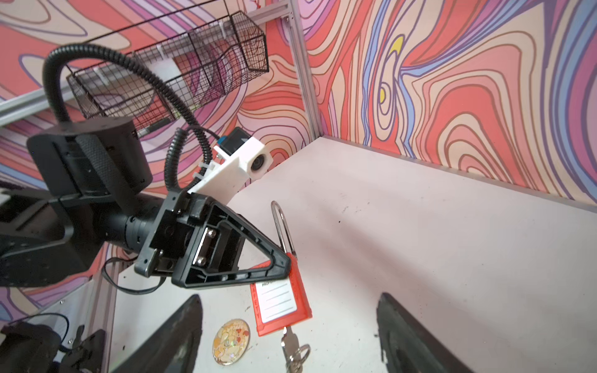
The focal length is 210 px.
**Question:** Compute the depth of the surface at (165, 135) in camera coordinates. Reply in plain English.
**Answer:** Roughly 55.3 cm.

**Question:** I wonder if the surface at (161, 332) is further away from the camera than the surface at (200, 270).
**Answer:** No

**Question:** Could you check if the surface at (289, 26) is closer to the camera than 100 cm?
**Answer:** Yes

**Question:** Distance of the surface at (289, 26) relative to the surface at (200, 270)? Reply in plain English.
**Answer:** The distance is about 68.6 cm.

